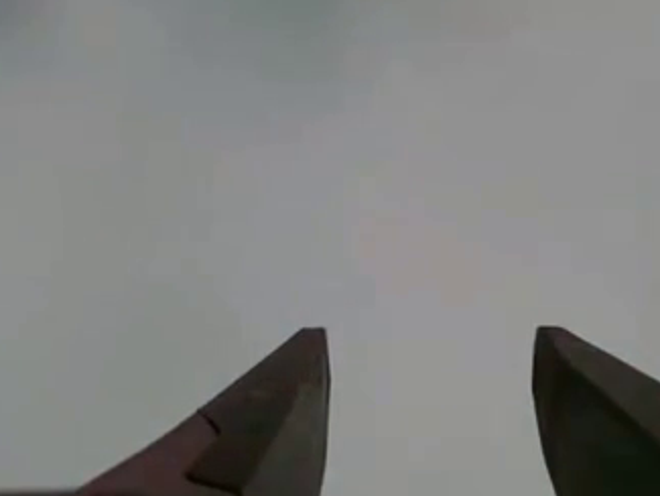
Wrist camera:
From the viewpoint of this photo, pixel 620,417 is 3.1 in away.
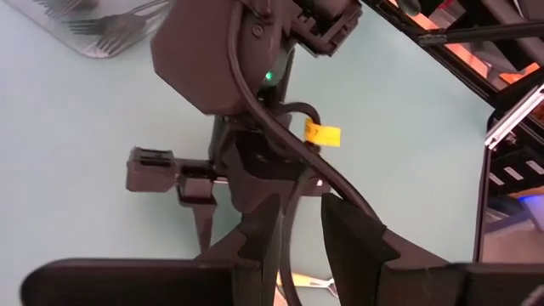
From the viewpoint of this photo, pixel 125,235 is 9.9 in away.
